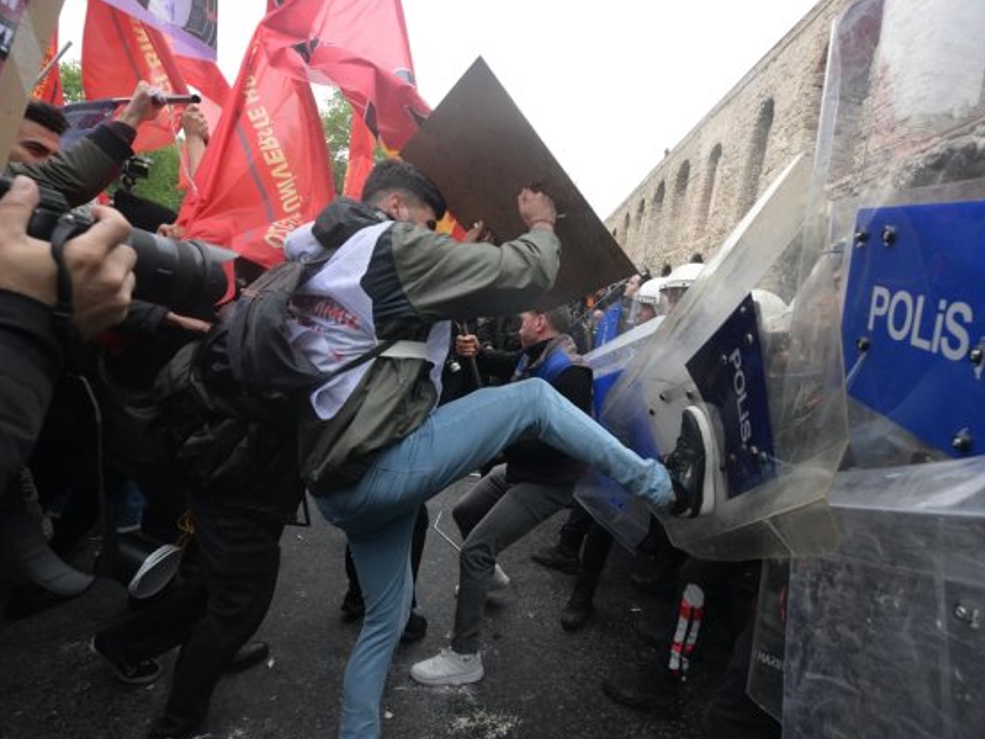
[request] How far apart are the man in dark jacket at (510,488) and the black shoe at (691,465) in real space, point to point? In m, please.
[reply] 1.22
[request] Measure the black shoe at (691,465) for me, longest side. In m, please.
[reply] 0.23
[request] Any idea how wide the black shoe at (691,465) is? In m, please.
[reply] 0.10
